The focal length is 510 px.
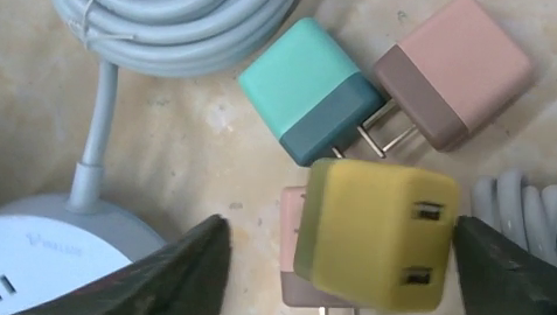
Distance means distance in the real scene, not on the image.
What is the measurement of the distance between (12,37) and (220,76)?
0.395 ft

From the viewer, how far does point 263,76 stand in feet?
0.649

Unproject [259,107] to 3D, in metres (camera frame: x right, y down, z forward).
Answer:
(-0.006, -0.019, 0.198)

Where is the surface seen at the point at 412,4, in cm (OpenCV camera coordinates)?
(5.5, -6.3, 20.2)

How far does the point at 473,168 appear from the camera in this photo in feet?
0.625

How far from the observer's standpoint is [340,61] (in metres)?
0.186

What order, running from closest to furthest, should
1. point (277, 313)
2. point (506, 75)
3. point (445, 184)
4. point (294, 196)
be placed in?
point (445, 184) → point (506, 75) → point (294, 196) → point (277, 313)

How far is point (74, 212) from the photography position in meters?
0.210

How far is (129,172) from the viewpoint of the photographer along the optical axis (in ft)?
0.822

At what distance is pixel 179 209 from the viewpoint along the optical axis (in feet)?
0.787

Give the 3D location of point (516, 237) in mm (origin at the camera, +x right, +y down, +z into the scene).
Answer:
(74, 25, 147)

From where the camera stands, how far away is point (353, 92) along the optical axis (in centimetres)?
18.2

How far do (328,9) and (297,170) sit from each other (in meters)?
0.070

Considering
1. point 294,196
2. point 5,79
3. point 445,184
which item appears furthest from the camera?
point 5,79

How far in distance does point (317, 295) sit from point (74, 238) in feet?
0.302

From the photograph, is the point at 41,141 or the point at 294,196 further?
the point at 41,141

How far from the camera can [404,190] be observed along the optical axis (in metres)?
0.124

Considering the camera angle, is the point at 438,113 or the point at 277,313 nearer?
the point at 438,113

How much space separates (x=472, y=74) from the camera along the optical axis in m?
0.167

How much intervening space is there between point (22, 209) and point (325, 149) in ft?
0.383

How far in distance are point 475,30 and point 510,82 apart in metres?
0.022

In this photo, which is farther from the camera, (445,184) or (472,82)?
(472,82)

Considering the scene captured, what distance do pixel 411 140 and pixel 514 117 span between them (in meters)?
0.041
